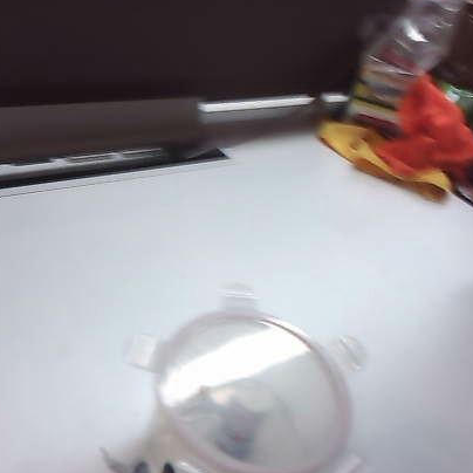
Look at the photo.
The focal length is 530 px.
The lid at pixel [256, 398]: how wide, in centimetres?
14.6
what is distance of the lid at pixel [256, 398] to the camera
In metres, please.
0.466
